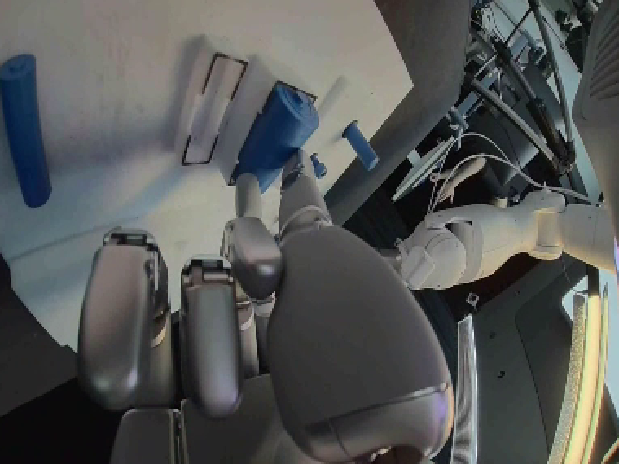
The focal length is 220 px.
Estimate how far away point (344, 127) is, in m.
0.22
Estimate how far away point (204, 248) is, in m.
0.22
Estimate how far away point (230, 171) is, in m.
0.14
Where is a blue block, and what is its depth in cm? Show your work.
Pixel: (277, 131)
Edges: (252, 126), (297, 152)
Size in pixels = √((297 - 252)² + (152 - 126)²) = 52 px
Physical size ≈ 2.9 cm
Distance from the camera = focal length · physical size / size in pixels = 220 · 2.9 / 52 = 12.3 cm
